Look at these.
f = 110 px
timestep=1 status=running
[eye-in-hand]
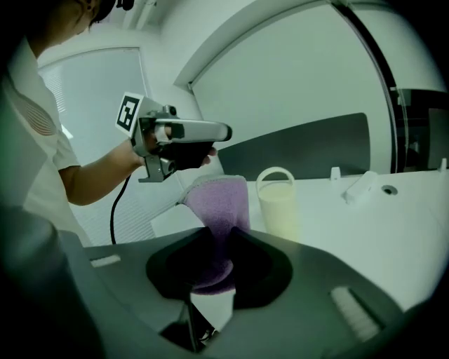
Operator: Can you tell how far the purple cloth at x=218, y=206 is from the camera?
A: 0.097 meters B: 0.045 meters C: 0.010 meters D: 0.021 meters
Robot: A
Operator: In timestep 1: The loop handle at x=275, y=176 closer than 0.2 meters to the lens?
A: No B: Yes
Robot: A
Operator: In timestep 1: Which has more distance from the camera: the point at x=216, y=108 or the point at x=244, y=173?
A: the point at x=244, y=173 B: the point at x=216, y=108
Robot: B
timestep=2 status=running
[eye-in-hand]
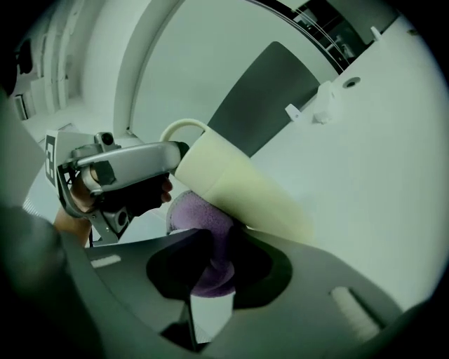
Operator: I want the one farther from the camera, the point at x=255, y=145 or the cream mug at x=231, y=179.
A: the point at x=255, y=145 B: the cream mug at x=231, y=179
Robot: A
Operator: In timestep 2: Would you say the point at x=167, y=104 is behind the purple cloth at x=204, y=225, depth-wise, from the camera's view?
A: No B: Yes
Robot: B
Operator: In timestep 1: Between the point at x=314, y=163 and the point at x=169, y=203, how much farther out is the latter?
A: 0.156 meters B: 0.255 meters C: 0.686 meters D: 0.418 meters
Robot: D
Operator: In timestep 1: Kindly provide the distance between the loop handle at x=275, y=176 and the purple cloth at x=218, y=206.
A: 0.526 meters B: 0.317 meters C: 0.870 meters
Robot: A
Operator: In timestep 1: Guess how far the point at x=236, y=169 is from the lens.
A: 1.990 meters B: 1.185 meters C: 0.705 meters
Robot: C
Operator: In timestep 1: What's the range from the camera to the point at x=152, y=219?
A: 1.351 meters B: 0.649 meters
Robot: B
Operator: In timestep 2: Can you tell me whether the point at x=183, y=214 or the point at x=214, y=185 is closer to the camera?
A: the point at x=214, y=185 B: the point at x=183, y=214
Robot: A
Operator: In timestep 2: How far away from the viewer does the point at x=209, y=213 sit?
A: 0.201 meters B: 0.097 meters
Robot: B
